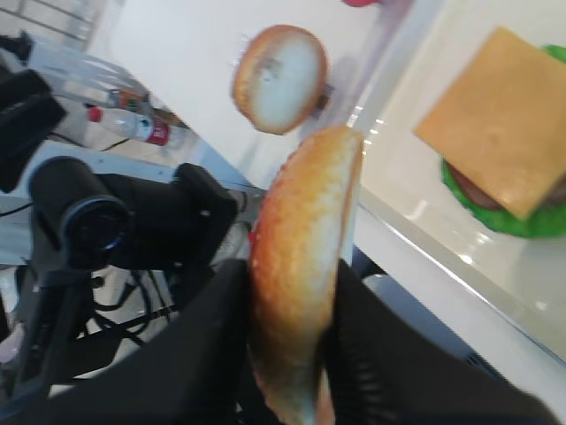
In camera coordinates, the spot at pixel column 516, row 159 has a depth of 25.8 cm.
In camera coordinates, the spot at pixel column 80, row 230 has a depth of 37.7 cm.
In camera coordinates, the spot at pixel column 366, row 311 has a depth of 8.8 cm.
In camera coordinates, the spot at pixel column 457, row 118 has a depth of 28.3 cm.
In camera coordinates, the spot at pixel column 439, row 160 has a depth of 34.0 cm.
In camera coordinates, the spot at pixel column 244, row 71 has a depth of 34.1 cm.
